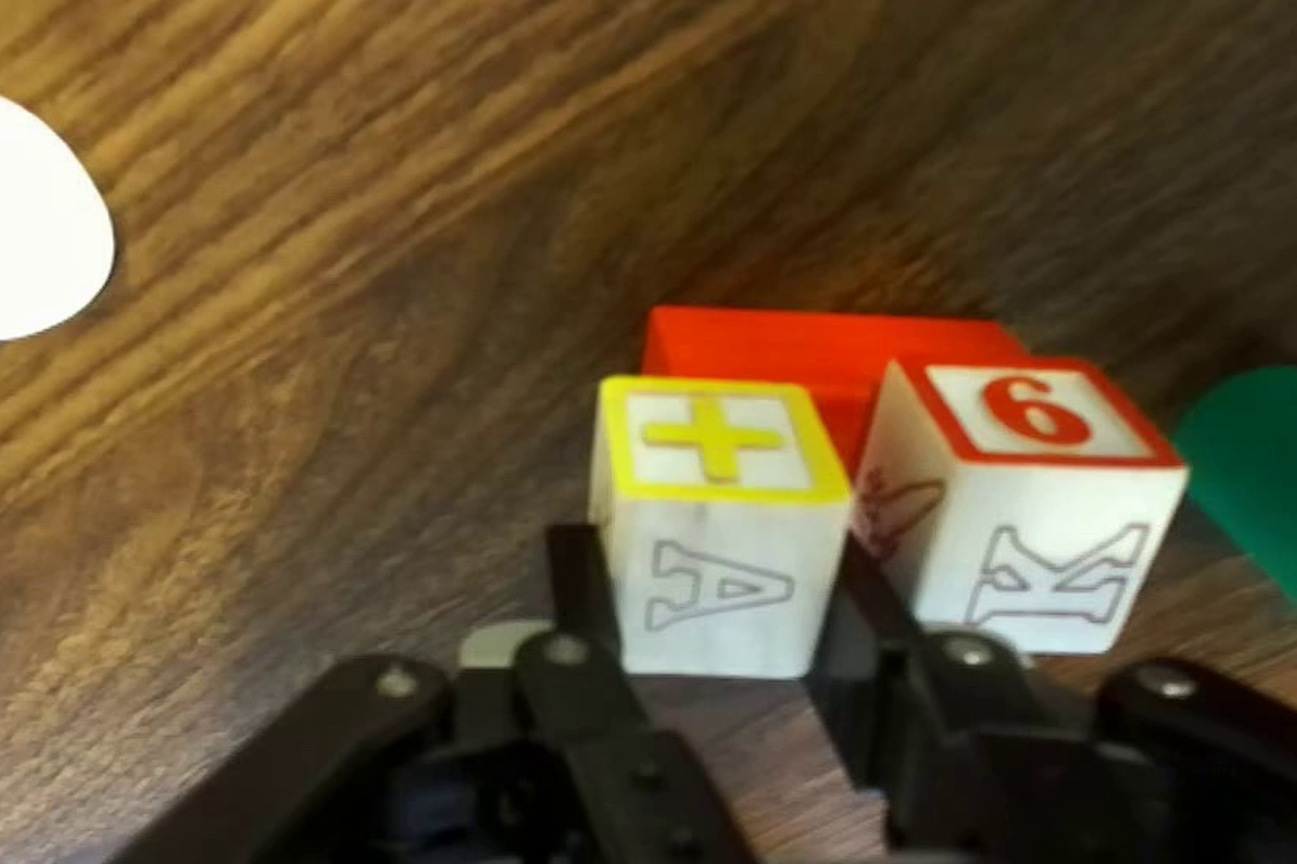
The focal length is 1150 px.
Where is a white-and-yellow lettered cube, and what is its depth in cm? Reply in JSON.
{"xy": [719, 480], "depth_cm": 14.4}
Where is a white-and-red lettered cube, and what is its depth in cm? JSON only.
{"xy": [1018, 488], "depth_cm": 14.2}
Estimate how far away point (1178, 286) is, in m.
0.19
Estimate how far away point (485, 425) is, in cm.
20.5
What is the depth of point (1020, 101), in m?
0.17
